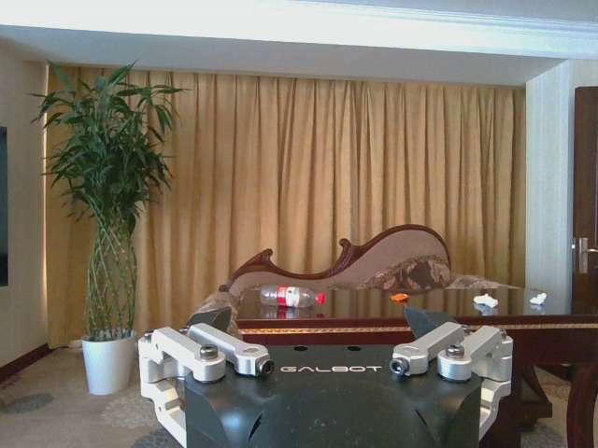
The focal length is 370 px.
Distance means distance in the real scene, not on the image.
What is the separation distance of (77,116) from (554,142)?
326.5 centimetres

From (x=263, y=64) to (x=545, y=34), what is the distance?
2.00 metres

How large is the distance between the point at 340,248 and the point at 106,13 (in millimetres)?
2336

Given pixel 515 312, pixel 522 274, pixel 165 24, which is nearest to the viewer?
pixel 515 312

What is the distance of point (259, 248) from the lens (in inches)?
123.84

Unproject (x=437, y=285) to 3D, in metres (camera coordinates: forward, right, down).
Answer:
(2.428, 0.907, 0.373)

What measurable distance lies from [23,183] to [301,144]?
2.16 meters

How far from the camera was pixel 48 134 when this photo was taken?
296.6cm

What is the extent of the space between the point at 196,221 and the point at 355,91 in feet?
5.89

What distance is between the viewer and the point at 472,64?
2.70 metres

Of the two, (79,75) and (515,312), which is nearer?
(515,312)

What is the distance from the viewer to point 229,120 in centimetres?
311.9

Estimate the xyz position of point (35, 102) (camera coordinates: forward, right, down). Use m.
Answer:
(2.858, -2.068, -0.992)

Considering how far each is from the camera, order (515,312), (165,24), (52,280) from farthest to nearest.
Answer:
(52,280)
(165,24)
(515,312)

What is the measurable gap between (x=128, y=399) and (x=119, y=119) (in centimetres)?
181.1

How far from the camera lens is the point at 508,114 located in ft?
11.14

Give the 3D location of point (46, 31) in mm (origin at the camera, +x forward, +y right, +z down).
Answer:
(2267, -1574, -1226)

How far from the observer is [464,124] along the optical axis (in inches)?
132.96

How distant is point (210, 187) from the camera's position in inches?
122.30

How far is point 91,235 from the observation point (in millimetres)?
3021

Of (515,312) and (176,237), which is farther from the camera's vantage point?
(176,237)

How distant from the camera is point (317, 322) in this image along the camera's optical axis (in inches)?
41.27

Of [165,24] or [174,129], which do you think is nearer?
[165,24]
